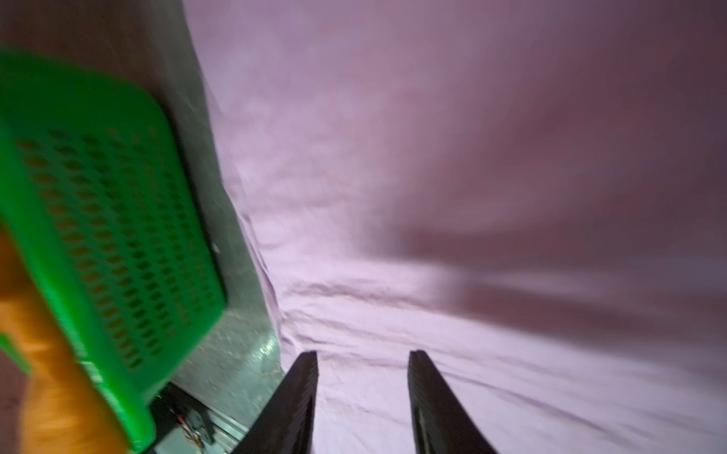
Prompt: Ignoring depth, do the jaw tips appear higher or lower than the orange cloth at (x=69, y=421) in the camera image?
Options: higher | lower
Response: higher

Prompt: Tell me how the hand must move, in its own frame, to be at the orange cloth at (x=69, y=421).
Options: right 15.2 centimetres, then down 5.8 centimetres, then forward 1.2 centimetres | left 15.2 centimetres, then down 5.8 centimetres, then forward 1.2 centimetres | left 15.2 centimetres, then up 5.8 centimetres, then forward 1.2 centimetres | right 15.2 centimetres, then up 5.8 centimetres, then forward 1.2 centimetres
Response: left 15.2 centimetres, then down 5.8 centimetres, then forward 1.2 centimetres

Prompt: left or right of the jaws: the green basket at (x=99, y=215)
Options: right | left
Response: left

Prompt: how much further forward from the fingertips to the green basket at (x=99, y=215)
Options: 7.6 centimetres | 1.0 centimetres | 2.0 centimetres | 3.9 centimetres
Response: 7.6 centimetres

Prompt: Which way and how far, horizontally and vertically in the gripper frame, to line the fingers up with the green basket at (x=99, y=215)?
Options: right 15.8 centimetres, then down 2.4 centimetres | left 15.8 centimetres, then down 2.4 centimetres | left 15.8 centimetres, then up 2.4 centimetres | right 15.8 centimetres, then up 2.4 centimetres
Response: left 15.8 centimetres, then up 2.4 centimetres

